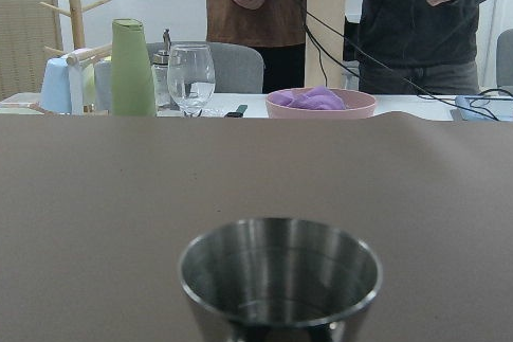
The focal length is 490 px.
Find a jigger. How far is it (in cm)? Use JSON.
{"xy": [280, 289], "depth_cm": 13.9}
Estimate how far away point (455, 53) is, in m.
1.513
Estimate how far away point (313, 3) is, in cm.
122.8
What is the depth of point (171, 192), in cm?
45.2
